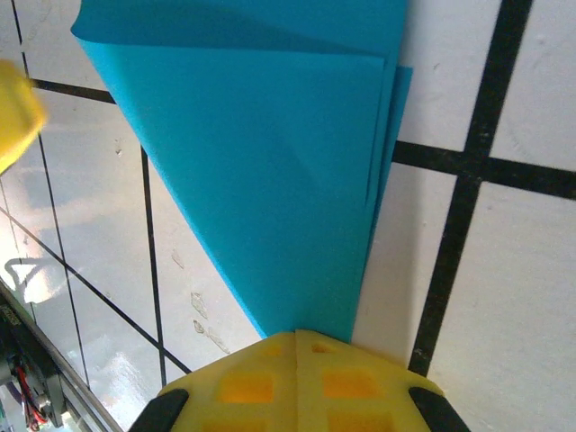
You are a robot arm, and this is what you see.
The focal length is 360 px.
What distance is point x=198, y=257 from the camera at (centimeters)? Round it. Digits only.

11

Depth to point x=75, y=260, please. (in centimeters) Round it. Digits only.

19

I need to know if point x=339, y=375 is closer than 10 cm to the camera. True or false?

true

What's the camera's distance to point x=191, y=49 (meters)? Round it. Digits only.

0.08

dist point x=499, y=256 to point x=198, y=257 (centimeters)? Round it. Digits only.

9

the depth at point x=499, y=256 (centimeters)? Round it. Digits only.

6

